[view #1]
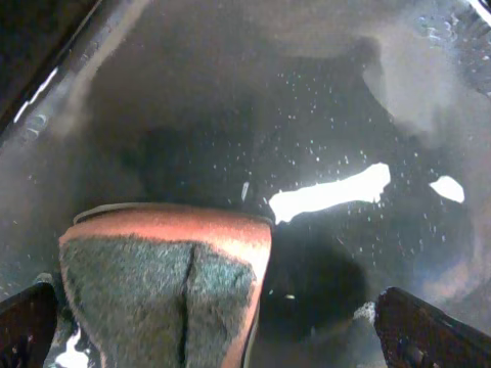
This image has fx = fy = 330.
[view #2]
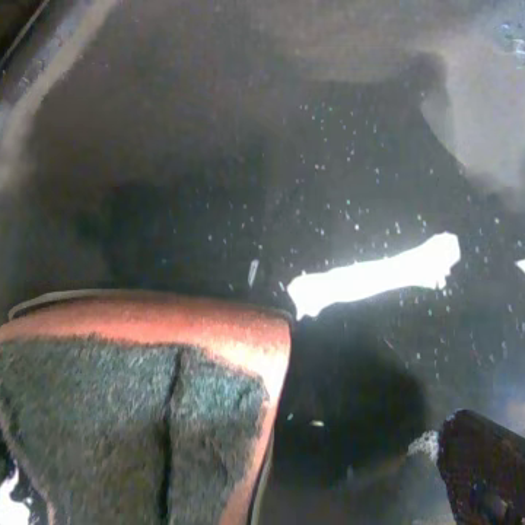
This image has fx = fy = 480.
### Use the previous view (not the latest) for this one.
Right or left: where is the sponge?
Left.

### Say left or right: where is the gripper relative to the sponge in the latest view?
Right.

